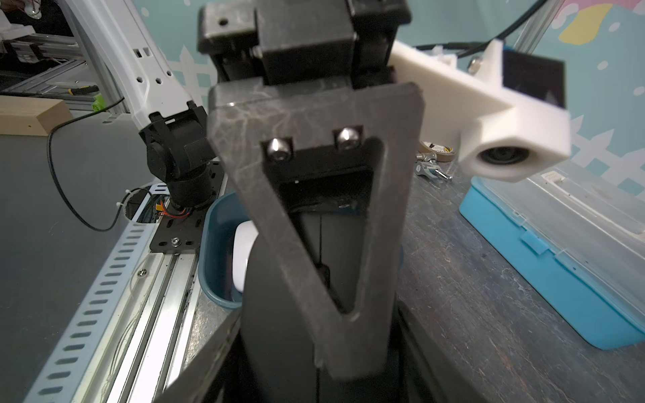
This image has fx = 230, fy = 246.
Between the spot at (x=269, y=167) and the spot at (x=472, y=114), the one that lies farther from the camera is the spot at (x=472, y=114).
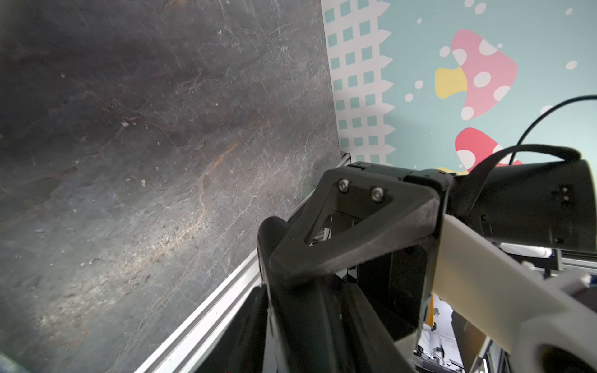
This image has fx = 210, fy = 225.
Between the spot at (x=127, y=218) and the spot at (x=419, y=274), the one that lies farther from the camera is the spot at (x=127, y=218).
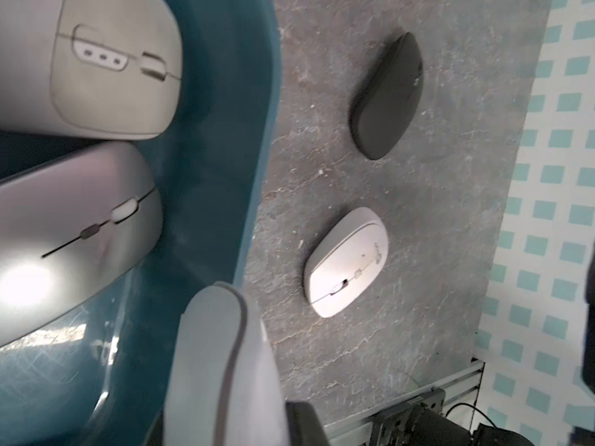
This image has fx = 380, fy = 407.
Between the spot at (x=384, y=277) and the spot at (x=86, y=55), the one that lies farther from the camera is the spot at (x=384, y=277).
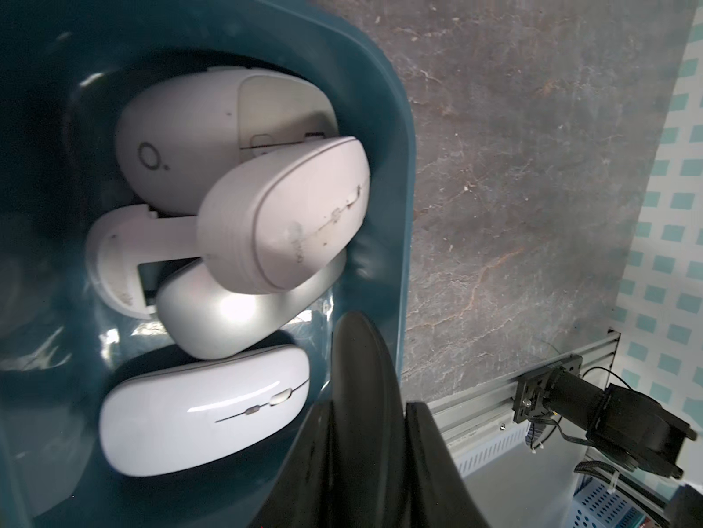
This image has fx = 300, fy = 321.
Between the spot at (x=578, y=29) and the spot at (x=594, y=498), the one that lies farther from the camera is the spot at (x=594, y=498).
